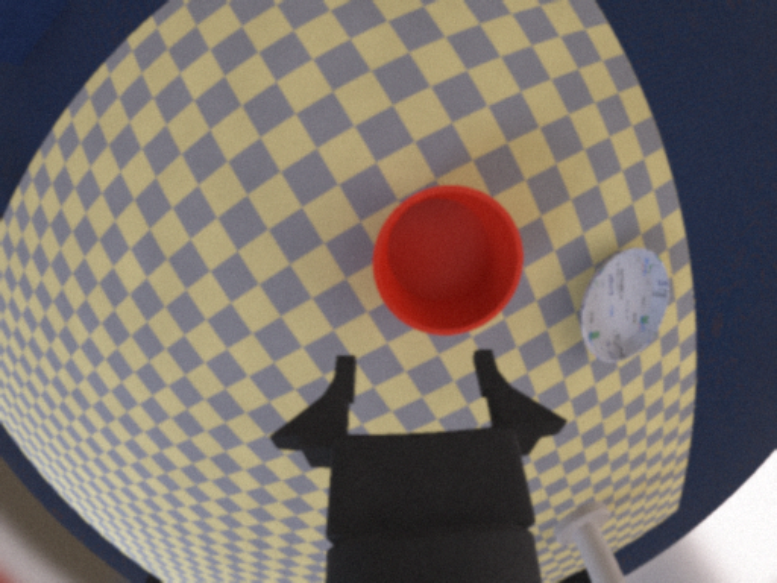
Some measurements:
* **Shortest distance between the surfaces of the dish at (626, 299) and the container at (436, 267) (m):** 0.08 m
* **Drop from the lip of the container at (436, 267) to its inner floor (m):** 0.04 m
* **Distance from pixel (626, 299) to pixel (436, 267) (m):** 0.18 m
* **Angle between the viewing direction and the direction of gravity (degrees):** 18°
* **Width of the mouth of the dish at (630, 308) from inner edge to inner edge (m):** 0.10 m
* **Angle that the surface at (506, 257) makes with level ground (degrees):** 83°
